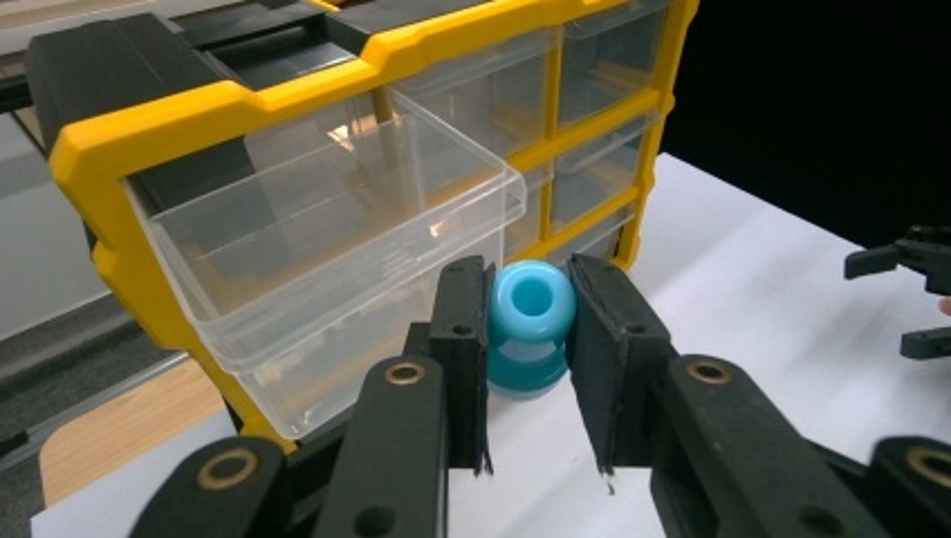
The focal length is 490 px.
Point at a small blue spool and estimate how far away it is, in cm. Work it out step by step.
Position in the image: (532, 292)
Edge pixels: (532, 261), (532, 397)
Span in pixels = 397 − 261 = 136 px
Real span ≈ 2.8 cm
Distance = focal length × real span / span in pixels = 490 × 2.8 / 136 = 10.1 cm
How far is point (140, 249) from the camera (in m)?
0.195
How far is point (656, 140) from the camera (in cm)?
42.8
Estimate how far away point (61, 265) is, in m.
1.214
